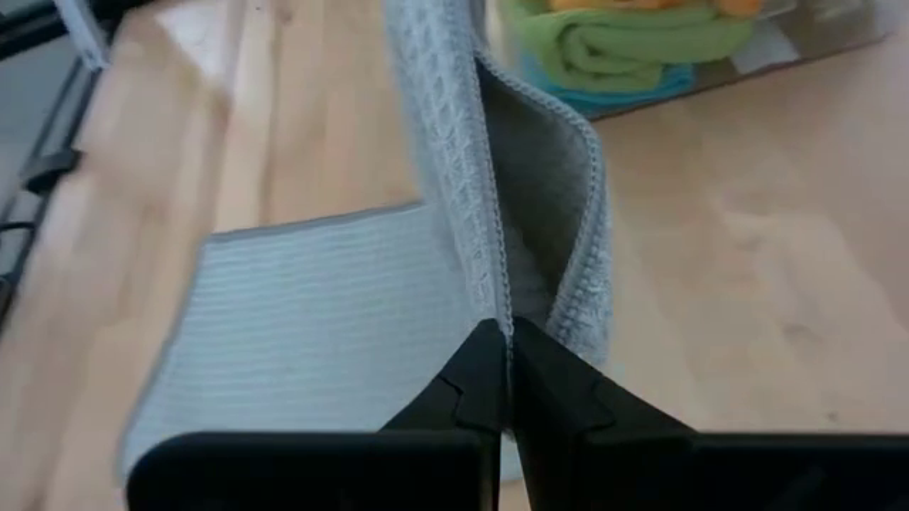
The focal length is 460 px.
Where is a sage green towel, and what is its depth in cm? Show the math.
Position in the image: (601, 48)
Opposite edges: (522, 45), (738, 49)
Apparent size = sqrt((738 - 522)^2 + (49 - 45)^2) = 216 px
True size ≈ 12.1 cm
Depth = focal length * true size / apparent size = 460 * 12.1 / 216 = 25.8 cm
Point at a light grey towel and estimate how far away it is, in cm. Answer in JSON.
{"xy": [338, 303], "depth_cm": 28.8}
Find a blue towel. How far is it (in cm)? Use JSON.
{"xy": [594, 104], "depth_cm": 28.7}
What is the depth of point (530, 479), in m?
0.084
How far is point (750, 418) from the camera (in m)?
0.203
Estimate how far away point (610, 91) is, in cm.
27.8
